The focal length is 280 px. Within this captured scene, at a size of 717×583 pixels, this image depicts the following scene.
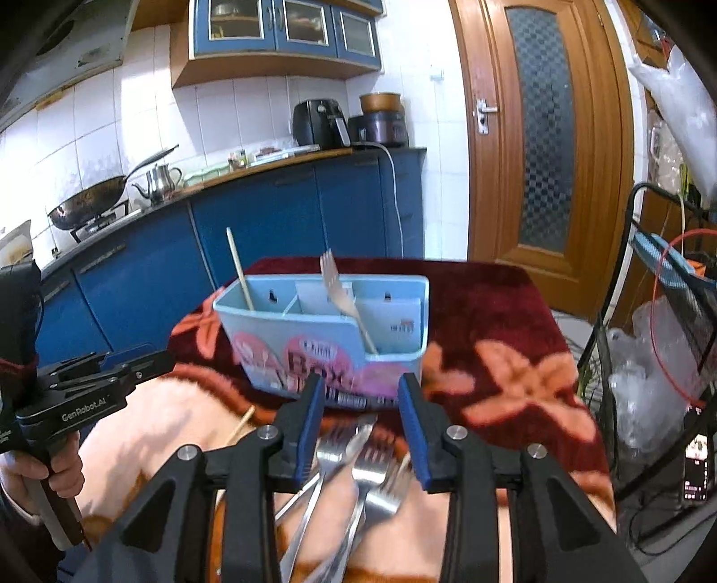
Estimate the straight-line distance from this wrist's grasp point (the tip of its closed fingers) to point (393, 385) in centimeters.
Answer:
10.2

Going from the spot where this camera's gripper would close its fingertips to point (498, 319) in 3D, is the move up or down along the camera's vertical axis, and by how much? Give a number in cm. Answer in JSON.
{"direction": "up", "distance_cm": 2.6}

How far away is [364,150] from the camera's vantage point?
1.016 meters

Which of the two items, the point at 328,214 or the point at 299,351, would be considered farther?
the point at 328,214

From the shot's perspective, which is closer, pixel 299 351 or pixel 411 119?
pixel 299 351

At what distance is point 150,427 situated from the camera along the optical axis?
229 mm

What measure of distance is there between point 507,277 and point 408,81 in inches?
55.25

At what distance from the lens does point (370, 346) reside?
9.82 inches

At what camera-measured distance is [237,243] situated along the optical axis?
0.763 metres

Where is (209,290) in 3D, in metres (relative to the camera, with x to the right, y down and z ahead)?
(-0.452, -0.063, 0.746)

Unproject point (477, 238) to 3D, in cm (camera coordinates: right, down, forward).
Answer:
(61.9, -38.1, 131.3)

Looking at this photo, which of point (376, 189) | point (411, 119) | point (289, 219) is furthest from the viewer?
point (411, 119)

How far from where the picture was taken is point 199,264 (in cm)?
69.2

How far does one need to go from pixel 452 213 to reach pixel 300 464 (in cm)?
157.4

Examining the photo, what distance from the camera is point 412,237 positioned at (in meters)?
1.516

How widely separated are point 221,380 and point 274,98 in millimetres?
1443

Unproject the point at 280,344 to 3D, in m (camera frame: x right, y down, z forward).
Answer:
(-0.065, 0.027, 0.222)

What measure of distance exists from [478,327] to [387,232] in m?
1.077

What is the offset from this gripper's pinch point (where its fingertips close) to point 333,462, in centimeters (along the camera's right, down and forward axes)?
(-2.1, 8.1, 6.2)

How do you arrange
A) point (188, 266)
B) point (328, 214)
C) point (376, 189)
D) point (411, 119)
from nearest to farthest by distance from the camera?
point (188, 266)
point (328, 214)
point (376, 189)
point (411, 119)

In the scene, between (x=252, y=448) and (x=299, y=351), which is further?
(x=299, y=351)

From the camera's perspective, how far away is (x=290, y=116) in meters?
1.175

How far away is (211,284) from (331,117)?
2.946ft

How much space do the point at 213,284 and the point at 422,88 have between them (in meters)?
1.413

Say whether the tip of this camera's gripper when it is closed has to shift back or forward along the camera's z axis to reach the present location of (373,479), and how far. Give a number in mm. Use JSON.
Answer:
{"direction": "forward", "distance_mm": 44}

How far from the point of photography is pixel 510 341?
28.9cm

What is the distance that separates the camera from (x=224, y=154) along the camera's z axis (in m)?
1.020
